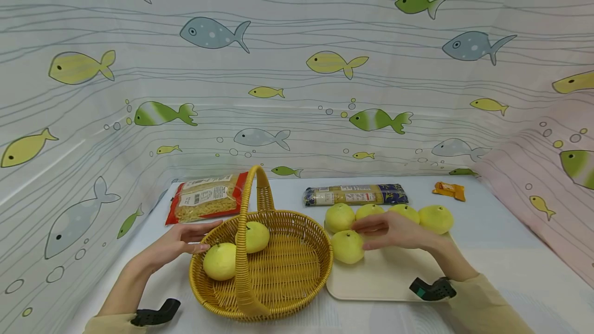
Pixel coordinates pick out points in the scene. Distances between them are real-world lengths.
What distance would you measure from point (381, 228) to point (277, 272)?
248 millimetres

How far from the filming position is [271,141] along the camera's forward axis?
2.134ft

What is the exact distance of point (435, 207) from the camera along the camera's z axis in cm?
50.2

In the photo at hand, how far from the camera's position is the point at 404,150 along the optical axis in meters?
0.66

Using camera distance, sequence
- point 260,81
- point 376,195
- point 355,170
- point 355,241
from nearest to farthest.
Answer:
point 355,241 → point 260,81 → point 376,195 → point 355,170

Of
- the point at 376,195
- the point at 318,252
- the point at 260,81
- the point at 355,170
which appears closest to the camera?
the point at 318,252

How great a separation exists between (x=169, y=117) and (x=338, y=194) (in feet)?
1.71

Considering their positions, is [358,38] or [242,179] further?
[242,179]

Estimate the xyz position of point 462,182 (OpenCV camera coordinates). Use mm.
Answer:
(522, 55, 706)

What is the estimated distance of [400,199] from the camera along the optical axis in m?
0.61

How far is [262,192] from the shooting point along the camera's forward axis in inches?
18.54

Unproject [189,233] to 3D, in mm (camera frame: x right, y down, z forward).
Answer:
(-226, 150, 439)

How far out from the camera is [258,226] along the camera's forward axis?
1.520ft

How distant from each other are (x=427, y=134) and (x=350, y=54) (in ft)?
1.09

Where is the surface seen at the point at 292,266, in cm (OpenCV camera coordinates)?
(-1.9, 24.0, 47.2)

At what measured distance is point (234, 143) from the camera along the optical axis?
65.0cm

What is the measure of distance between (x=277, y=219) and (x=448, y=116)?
550mm

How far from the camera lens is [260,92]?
1.859 feet

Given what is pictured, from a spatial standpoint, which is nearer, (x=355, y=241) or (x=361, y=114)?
(x=355, y=241)

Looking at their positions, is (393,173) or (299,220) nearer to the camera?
(299,220)

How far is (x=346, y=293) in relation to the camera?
0.42 meters

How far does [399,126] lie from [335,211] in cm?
33.5

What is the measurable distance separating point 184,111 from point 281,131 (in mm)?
266
